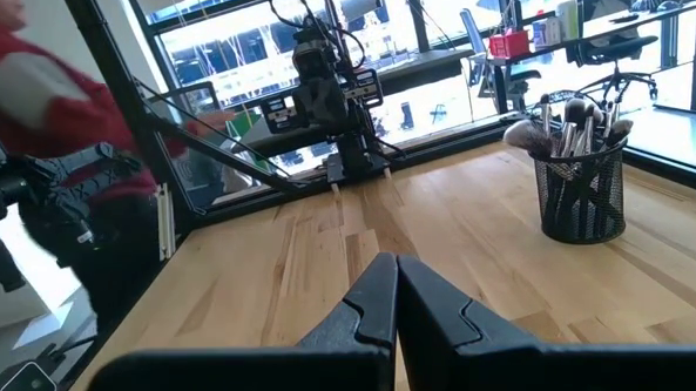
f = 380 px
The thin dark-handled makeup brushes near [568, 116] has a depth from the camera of 38.1 centimetres.
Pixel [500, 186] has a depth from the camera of 56.1 centimetres.
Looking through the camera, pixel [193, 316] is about 47.6 centimetres away.
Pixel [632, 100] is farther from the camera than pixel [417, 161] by 239.1 centimetres.
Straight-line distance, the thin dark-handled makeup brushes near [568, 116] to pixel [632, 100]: 361.0 centimetres.
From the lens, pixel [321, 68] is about 57.1 centimetres away.
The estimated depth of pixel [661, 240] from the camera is 35.2 centimetres.
